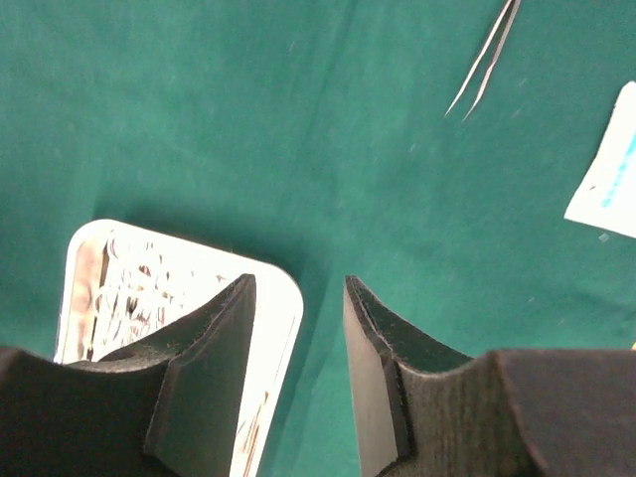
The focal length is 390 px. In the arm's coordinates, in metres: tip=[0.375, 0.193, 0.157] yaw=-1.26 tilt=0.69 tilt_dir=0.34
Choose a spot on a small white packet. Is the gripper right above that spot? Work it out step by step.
Small white packet: at (608, 179)
Where the gripper would land: (311, 229)
Gap right in the image: about 0.207 m
Gap up in the image: about 0.037 m
Image right, in the arm's axes = (cos(yaw), sin(yaw)) = (cos(-1.26), sin(-1.26)) = (0.306, -0.952)
Image up, in the arm's axes = (-sin(yaw), cos(yaw)) = (0.952, 0.306)
Move = gap right * image right + gap up * image up = 0.207 * (0.306, -0.952) + 0.037 * (0.952, 0.306) = (0.099, -0.186) m
Goal = tip + move = (0.375, 0.193) + (0.099, -0.186) = (0.474, 0.007) m
Length of the move = sqrt(0.099^2 + (-0.186)^2) = 0.211 m
Lined up (within 0.02 m)? 0.211 >= 0.02, so no
